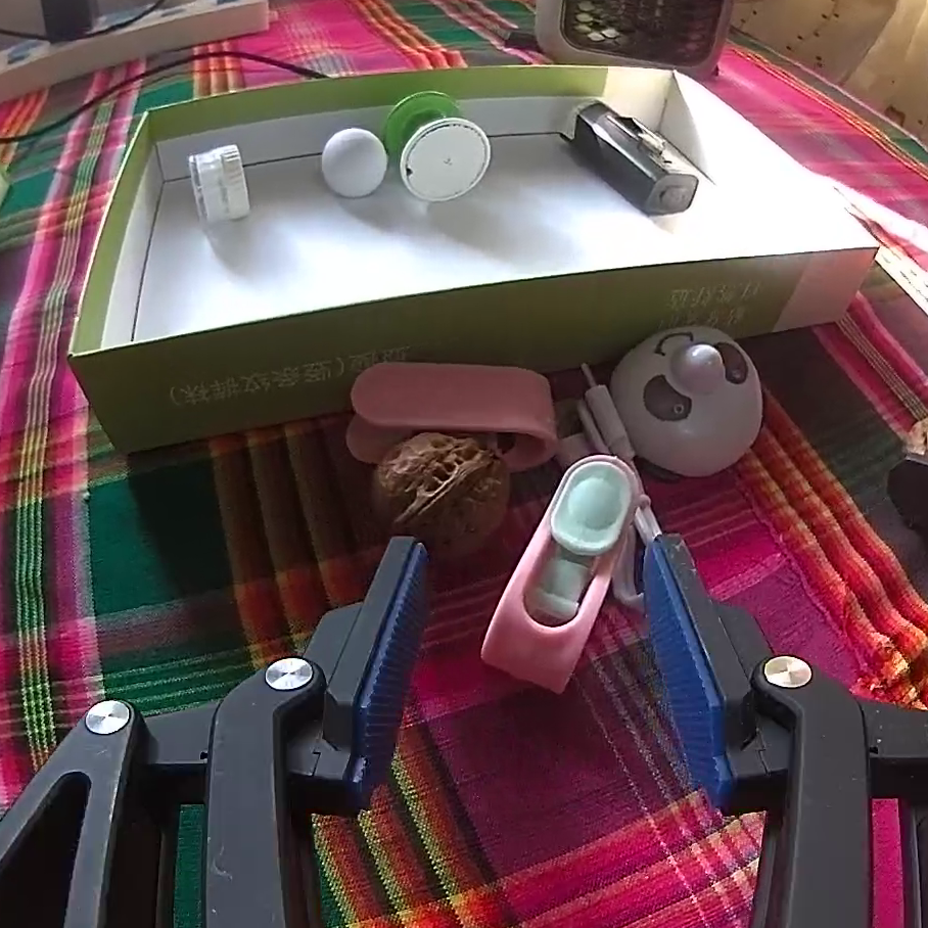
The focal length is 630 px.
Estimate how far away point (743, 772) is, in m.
0.063
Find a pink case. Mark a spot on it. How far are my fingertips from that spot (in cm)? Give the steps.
Where the fingertips would meet: at (532, 556), depth: about 13.1 cm
Pink case: at (443, 403), depth: about 13.8 cm
Ahead = object depth - fingertip depth = 13.8 - 13.1 = 0.7 cm
Right of the fingertips: about -2.0 cm
Down from the fingertips: about -3.2 cm
Distance = sqrt(ahead^2 + right^2 + down^2) = sqrt(0.7^2 + (-2.0)^2 + (-3.2)^2) = 3.8 cm
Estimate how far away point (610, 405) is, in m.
0.153
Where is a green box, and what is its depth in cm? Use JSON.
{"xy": [432, 336], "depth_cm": 15.1}
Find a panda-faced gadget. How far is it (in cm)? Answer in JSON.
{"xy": [688, 413], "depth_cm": 15.5}
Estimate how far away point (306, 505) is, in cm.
14.1
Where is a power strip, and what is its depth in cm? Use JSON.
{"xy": [116, 45], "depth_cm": 31.4}
